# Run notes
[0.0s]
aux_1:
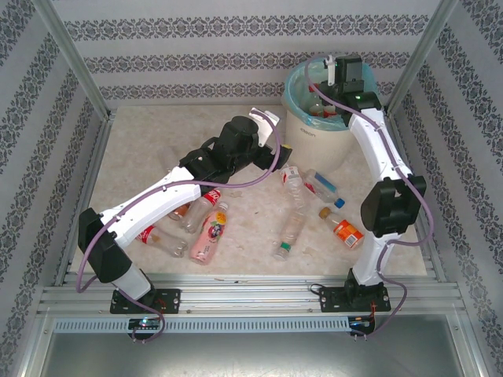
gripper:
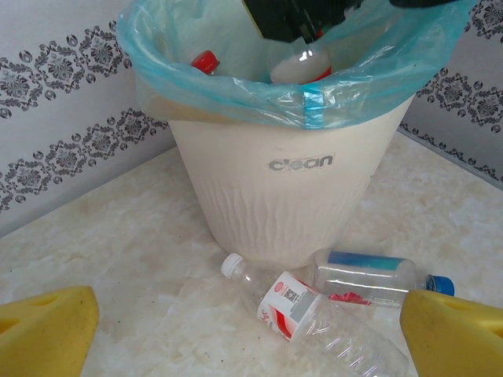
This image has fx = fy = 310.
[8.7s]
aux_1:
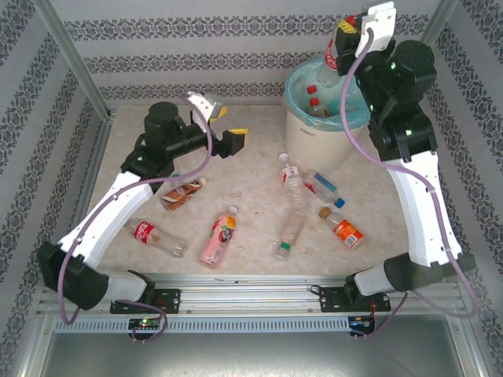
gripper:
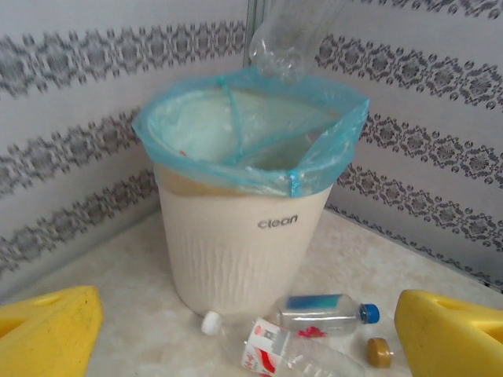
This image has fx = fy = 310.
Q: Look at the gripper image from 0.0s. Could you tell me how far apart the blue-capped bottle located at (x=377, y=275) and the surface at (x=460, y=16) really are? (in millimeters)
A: 269
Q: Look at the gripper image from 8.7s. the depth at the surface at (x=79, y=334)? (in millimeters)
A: 83
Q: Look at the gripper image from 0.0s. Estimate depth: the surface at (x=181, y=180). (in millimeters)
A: 547
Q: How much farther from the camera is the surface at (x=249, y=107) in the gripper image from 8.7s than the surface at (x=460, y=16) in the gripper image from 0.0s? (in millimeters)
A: 294
